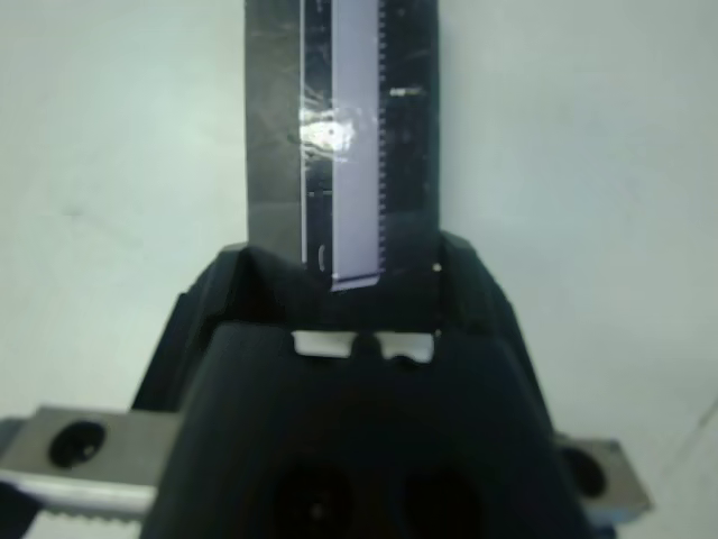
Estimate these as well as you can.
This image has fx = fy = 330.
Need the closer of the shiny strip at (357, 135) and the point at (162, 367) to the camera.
point at (162, 367)

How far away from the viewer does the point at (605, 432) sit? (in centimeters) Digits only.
12

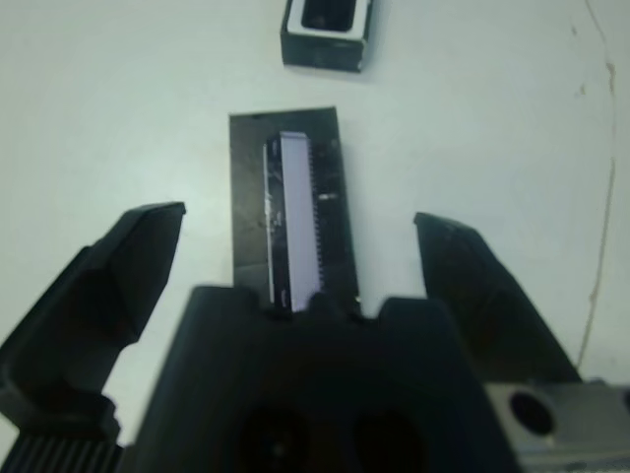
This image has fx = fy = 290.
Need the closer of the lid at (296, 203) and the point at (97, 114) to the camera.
lid at (296, 203)

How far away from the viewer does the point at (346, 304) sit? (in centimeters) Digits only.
12

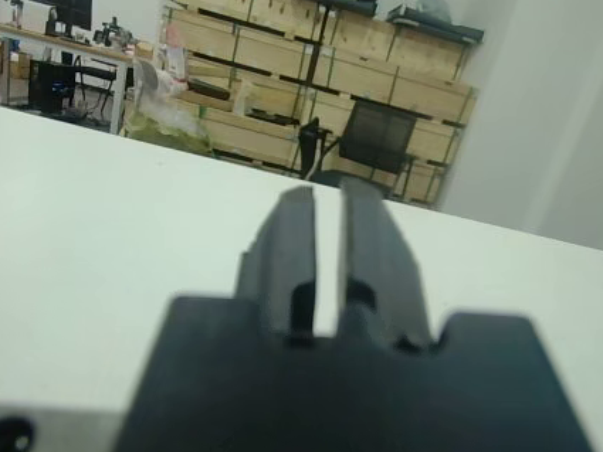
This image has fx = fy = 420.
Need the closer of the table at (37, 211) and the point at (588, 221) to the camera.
table at (37, 211)

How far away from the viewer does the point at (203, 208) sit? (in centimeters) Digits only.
46

